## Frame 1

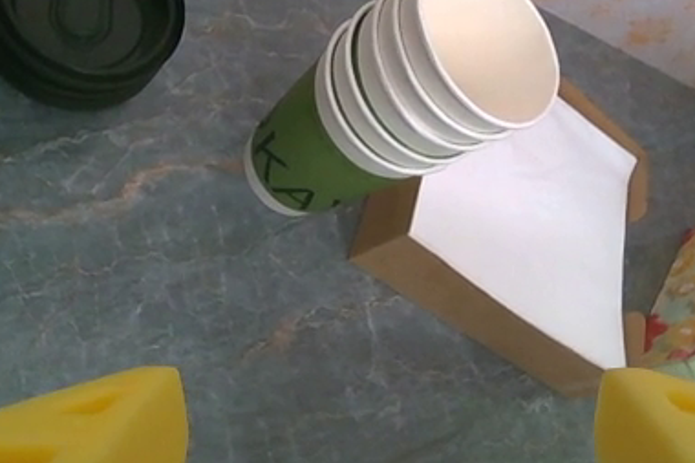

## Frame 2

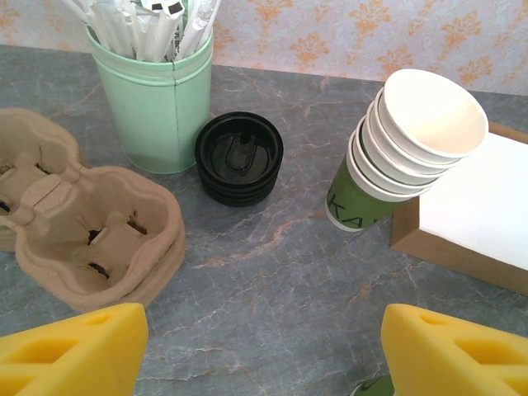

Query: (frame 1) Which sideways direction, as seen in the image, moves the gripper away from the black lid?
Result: right
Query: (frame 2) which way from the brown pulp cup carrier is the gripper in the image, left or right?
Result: right
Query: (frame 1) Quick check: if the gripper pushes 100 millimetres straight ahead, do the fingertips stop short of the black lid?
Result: Yes
